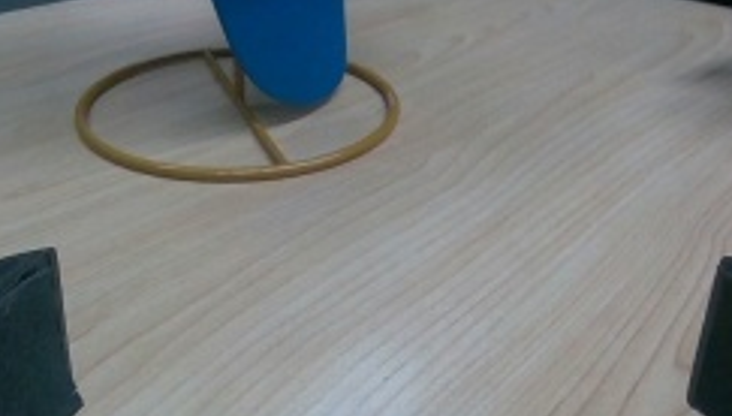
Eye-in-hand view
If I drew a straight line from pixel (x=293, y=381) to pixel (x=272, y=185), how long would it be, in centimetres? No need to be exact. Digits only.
11
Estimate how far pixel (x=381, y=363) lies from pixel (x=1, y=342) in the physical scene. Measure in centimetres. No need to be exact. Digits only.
13
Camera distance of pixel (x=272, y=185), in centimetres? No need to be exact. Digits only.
27
